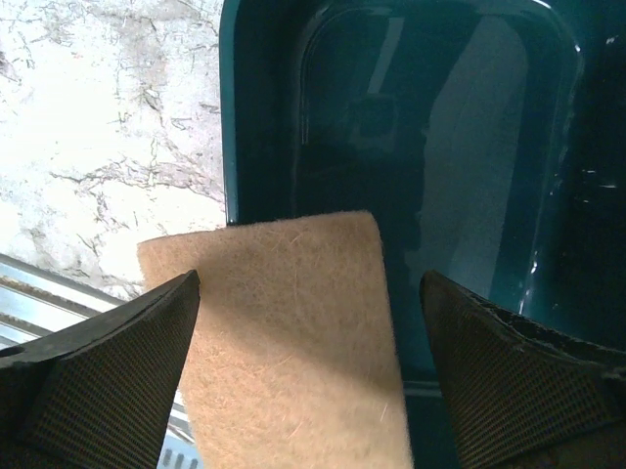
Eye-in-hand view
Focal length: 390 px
Along the viewing direction, how far away is the point at column 483, row 361? In centimeters, please.
Answer: ~9.3 cm
how far past the point at column 265, row 452 is the point at column 193, row 224, depth-wise
In centimeters, please.
Answer: ~6.0 cm
What's the distance from my viewpoint to the point at column 185, row 391? In centimeters, please.
Answer: ~16.3 cm
For this image, is the point at column 253, row 170 less than 7 cm away from the camera? Write 1 for yes and 0 for no.
Answer: 0
Give me the range from the camera to the point at column 166, row 229. In centimeters, please.
Answer: ~22.8 cm
Say whether the point at column 234, row 391 is located less than 40 cm from the camera that shot this. Write 1 for yes and 0 for no.
Answer: 1
